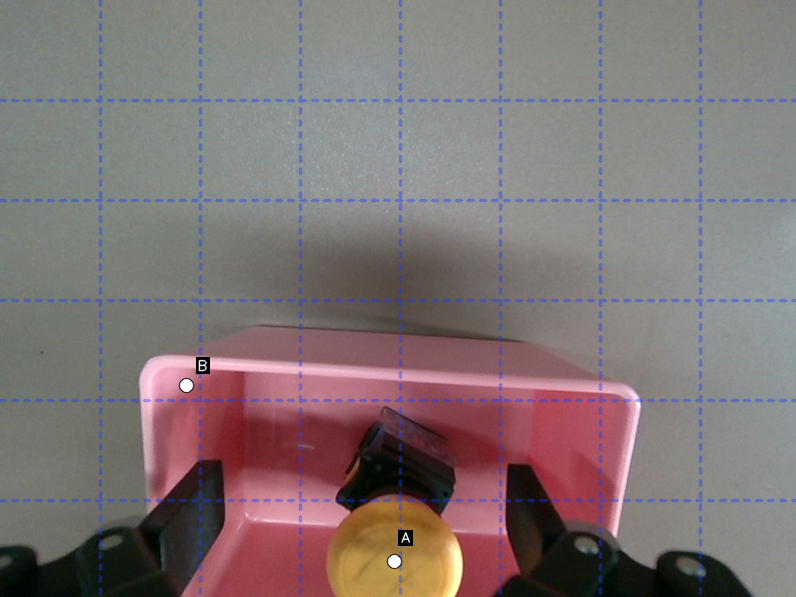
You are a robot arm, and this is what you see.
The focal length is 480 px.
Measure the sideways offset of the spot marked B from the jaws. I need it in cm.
left: 5.8cm

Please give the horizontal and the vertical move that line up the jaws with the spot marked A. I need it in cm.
right: 0.9cm, then down: 1.0cm

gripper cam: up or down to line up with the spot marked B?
up

